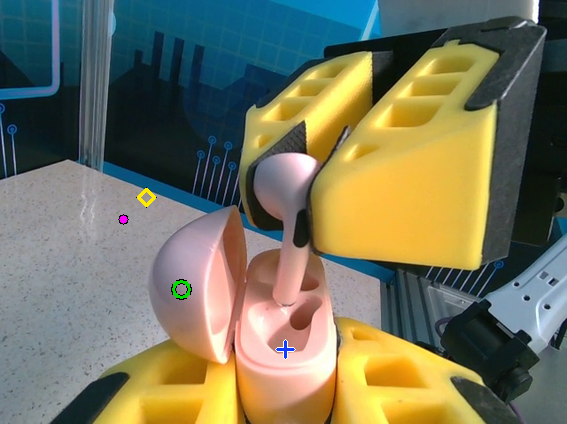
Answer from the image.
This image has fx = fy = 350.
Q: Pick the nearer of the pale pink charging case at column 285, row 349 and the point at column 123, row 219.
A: the pale pink charging case at column 285, row 349
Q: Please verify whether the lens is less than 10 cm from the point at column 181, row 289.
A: yes
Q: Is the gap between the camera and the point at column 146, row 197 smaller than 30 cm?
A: no
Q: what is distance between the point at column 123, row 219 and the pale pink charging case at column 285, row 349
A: about 60.8 cm
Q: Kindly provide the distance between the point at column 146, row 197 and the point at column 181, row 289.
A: about 68.3 cm
